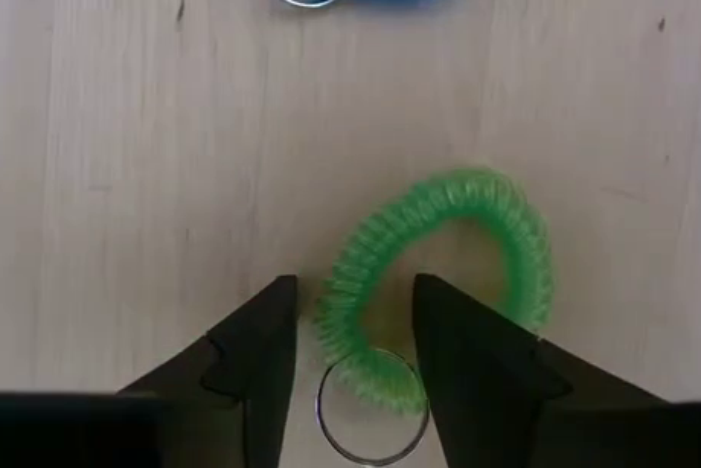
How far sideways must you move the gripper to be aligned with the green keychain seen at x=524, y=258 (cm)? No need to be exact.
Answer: right: 3
